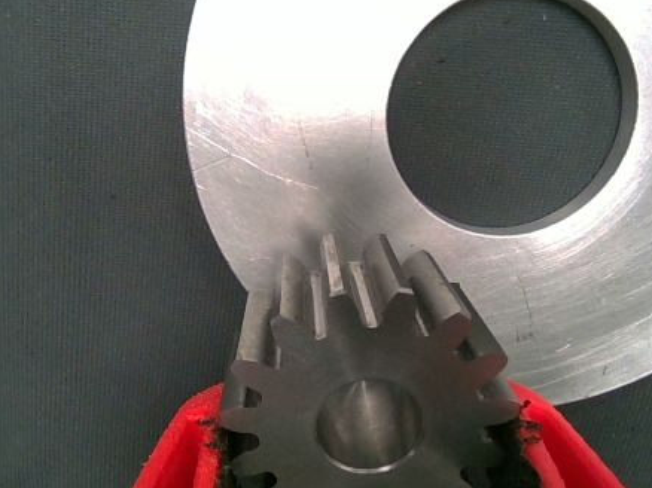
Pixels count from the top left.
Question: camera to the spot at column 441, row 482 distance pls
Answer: 3.3 inches

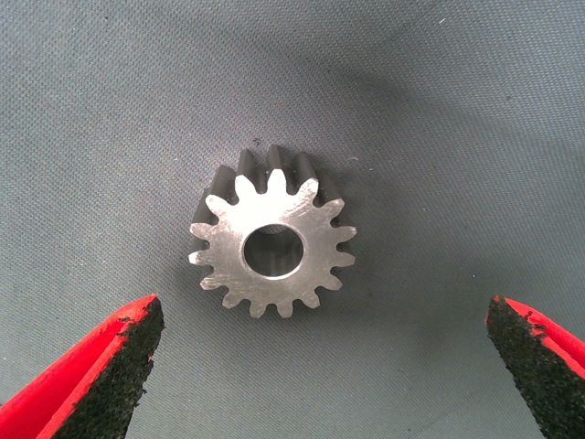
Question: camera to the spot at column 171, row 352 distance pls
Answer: 5.1 inches

